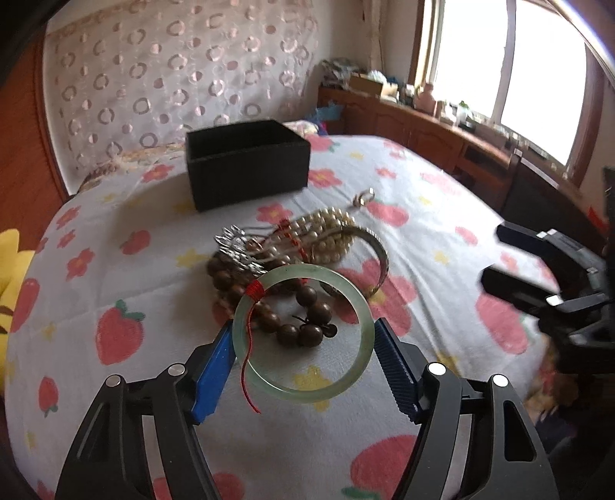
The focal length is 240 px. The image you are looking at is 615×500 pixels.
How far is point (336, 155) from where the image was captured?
34.9 cm

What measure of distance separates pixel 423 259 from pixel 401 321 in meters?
0.076

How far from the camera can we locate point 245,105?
1683 millimetres

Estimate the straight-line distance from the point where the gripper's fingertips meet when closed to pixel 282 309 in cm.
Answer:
3.0

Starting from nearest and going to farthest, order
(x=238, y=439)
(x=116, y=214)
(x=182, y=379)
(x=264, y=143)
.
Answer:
1. (x=182, y=379)
2. (x=238, y=439)
3. (x=116, y=214)
4. (x=264, y=143)

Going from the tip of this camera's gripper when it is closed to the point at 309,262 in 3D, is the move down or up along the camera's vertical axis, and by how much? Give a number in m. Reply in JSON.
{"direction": "up", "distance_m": 0.034}

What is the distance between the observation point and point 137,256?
175mm

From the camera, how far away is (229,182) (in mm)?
214

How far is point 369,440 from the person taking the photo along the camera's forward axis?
9.9 centimetres

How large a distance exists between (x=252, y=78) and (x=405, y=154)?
1863 millimetres

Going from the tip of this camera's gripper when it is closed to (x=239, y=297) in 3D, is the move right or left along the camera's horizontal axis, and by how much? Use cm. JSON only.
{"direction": "left", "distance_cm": 4.2}

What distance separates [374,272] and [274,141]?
0.232 metres

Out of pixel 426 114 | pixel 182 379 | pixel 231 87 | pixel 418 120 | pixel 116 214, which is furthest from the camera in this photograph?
pixel 231 87

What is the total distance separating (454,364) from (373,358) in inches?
2.50

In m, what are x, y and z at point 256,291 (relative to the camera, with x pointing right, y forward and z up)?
(-0.024, 0.109, -0.014)

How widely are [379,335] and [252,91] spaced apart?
7.150ft

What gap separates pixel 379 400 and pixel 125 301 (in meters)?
0.193

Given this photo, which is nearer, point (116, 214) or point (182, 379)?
point (182, 379)

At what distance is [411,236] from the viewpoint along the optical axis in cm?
22.2

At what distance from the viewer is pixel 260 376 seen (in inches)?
4.20

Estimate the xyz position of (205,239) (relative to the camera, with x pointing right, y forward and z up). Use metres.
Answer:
(-0.090, 0.196, 0.020)

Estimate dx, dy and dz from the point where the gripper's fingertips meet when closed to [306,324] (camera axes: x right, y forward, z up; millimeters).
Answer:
(0, 4, -2)

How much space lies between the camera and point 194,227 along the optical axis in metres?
0.206

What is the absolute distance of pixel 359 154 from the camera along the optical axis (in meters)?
0.364

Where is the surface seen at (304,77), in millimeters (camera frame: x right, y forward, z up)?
(-23, 1684, 1683)

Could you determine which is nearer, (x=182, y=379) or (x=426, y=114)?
(x=182, y=379)

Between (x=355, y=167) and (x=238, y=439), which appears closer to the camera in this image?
(x=238, y=439)
